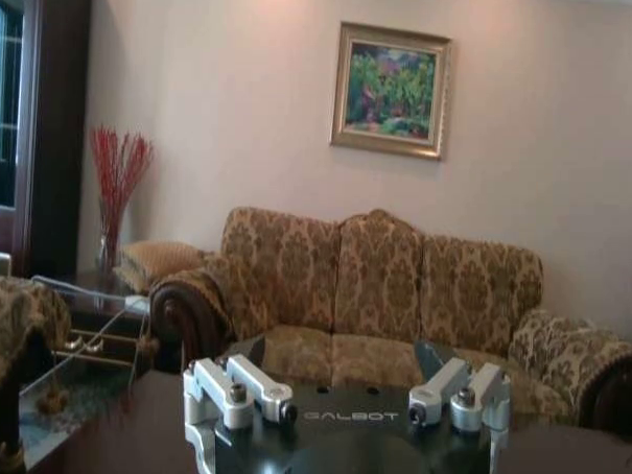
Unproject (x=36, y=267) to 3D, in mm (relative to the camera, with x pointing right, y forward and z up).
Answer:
(-1740, 2136, -144)

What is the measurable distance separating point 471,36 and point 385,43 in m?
0.603

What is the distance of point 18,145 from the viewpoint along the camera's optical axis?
2022 mm

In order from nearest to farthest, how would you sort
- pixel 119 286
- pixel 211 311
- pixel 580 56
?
pixel 211 311 < pixel 119 286 < pixel 580 56

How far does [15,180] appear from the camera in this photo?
2210mm

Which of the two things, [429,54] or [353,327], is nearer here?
[353,327]

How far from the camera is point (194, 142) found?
95.38 inches

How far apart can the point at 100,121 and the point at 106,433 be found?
2208 millimetres

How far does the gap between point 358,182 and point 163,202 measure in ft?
4.562

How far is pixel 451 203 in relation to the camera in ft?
7.783

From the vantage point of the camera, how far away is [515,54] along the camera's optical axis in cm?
233.0

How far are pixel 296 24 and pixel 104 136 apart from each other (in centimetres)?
138.9

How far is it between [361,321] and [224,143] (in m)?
1.329

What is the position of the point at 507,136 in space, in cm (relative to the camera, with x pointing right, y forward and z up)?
(134.1, 234.6, 53.1)

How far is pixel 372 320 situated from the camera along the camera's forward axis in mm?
2008

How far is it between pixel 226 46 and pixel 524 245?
2356 millimetres

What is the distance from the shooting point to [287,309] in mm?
2018

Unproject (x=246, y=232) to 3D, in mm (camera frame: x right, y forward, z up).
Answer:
(-429, 2100, 22)

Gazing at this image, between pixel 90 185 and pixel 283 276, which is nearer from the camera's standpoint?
pixel 283 276

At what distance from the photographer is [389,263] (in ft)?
6.833

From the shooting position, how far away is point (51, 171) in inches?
86.09

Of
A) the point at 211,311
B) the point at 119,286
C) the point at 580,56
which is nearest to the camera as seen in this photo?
the point at 211,311

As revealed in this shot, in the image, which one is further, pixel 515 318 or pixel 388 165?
pixel 388 165
